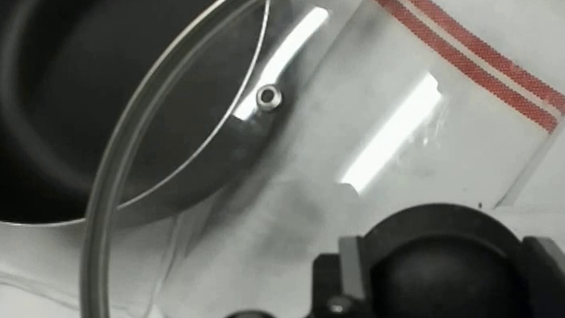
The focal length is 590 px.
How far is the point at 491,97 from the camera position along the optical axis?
38.8 cm

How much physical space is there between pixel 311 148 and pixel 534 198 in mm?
152

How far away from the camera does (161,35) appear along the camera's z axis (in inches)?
17.38

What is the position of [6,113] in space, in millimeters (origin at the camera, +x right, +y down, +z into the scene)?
(-194, -31, 443)

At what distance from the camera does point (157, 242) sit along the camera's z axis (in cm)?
42.1

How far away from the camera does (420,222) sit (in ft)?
0.55

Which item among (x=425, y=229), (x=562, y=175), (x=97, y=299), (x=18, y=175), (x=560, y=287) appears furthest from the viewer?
(x=18, y=175)

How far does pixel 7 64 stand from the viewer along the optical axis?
0.45 metres

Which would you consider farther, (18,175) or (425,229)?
(18,175)

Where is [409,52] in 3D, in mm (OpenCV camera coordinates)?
(87, -72, 404)

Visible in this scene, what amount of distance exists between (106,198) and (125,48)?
0.25m

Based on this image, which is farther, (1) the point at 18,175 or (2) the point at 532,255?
(1) the point at 18,175

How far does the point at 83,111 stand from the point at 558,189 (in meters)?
0.33

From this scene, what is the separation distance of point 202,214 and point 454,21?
0.712 feet

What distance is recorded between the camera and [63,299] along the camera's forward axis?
43.1 cm

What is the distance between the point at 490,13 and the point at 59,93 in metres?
0.31

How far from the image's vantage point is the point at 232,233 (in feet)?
1.36

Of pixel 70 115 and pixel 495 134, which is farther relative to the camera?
pixel 70 115

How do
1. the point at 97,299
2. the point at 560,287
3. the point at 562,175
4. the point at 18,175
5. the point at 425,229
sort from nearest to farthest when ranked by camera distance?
the point at 560,287 < the point at 425,229 < the point at 97,299 < the point at 562,175 < the point at 18,175

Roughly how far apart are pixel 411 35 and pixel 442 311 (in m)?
0.29

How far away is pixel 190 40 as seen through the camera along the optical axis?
21.7 centimetres

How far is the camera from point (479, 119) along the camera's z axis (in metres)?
0.39

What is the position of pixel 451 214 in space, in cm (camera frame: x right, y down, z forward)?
(4.9, 1.6, 16.7)
